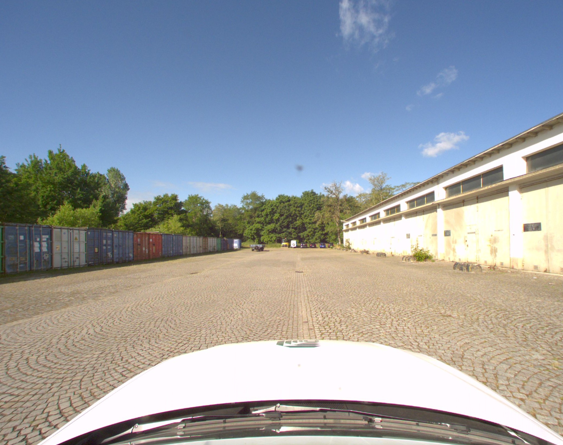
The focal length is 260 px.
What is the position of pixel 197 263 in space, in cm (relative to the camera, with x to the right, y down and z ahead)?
(-675, 333, 2122)

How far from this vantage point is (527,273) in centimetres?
950

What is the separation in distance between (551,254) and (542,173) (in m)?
3.13

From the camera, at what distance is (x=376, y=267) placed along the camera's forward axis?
14428mm

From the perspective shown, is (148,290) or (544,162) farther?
(544,162)

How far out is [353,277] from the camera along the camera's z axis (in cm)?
1076

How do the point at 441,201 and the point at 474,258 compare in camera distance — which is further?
the point at 441,201

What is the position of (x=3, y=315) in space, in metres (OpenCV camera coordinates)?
(-6.43, 2.14, 6.24)

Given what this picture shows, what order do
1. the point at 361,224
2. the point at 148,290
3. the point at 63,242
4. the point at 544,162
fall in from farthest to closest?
the point at 361,224, the point at 63,242, the point at 544,162, the point at 148,290

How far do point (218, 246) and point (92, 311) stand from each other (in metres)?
42.7

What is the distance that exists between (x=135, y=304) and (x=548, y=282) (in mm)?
12092

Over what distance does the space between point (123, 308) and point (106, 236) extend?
636 inches

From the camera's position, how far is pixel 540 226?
9.87m

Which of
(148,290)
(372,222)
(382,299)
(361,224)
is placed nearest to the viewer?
(382,299)

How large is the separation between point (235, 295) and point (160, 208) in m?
62.7

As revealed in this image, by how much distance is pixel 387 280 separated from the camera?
9.45 m

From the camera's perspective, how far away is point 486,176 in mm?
13102

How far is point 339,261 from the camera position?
2029cm

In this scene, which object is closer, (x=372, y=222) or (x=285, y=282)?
(x=285, y=282)

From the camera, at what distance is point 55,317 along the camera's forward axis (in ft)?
19.6

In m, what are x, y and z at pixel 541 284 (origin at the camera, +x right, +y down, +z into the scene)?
(7.68, 1.82, 7.18)

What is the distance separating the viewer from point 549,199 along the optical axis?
9.59 m

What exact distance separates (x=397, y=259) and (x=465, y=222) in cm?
616
